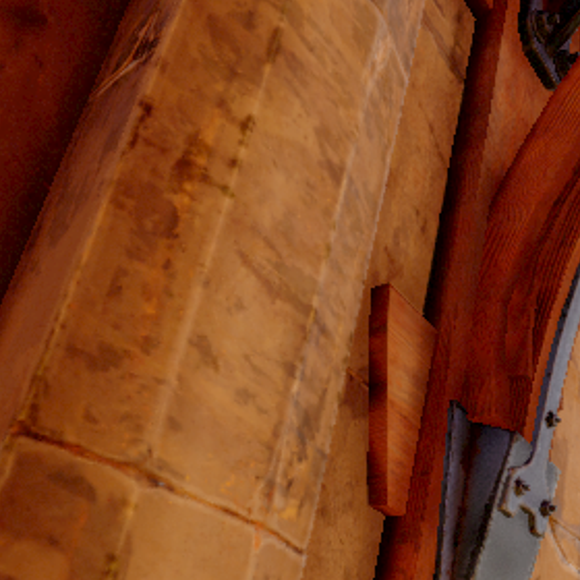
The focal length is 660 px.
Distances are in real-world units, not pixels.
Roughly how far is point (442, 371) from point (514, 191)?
36cm

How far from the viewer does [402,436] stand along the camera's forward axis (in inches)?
37.2

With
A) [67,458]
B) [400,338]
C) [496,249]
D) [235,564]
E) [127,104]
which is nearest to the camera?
[67,458]

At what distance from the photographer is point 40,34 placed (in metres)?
1.03

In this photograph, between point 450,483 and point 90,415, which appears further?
point 450,483

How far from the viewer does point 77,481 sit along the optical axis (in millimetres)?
502

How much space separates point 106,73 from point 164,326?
589mm

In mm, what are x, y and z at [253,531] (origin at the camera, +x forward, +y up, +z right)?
(604, -233, -35)

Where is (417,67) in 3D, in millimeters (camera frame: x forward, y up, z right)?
(1258, 363, 214)

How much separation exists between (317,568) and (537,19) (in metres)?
1.15

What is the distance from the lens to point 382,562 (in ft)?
2.90

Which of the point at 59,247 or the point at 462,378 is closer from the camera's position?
the point at 59,247

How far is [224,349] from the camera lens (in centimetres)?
63

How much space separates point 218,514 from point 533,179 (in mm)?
843

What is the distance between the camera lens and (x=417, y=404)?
0.99 metres

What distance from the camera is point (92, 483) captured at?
0.51 metres

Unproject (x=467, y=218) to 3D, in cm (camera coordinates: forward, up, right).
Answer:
(117, 10, 29)

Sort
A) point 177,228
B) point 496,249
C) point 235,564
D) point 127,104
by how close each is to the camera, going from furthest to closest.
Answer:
point 496,249, point 127,104, point 177,228, point 235,564

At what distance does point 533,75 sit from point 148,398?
1193mm

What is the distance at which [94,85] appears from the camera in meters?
1.07

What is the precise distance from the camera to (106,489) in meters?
0.51

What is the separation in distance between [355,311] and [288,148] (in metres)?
0.21
